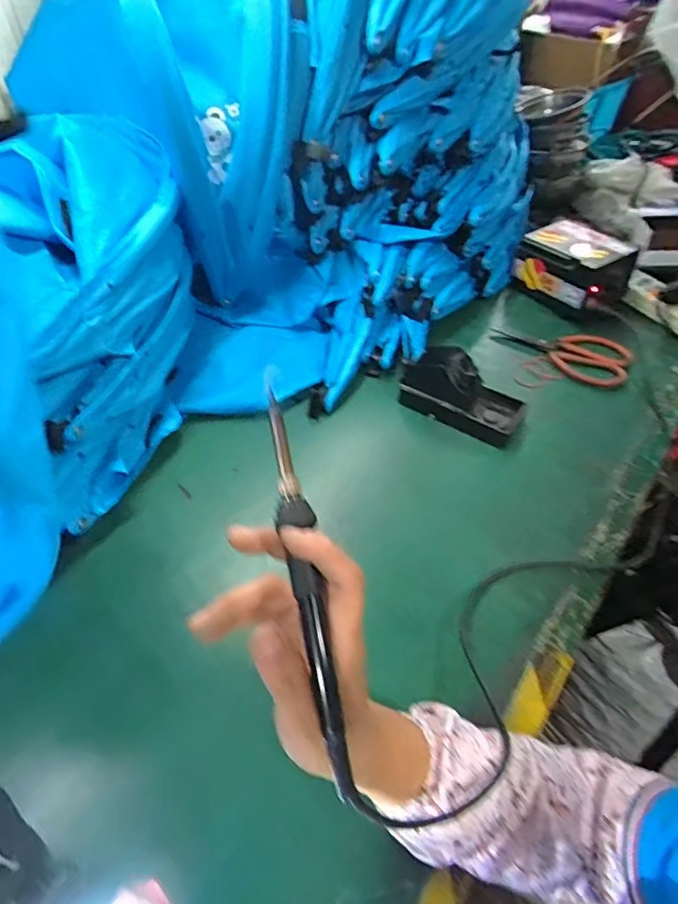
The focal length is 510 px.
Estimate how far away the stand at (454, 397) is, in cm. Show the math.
Edge pixels: (405, 365), (522, 419)
True size: about 16.7 cm
Size in pixels = sqrt((522 - 405)^2 + (419 - 365)^2) = 129 px
Depth = focal length * true size / size in pixels = 510 * 16.7 / 129 = 66.0 cm
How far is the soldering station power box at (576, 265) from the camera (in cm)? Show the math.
Edge pixels: (521, 242), (627, 288)
True size: about 17.4 cm
Size in pixels = sqrt((627 - 521)^2 + (288 - 242)^2) = 116 px
Depth = focal length * true size / size in pixels = 510 * 17.4 / 116 = 76.5 cm
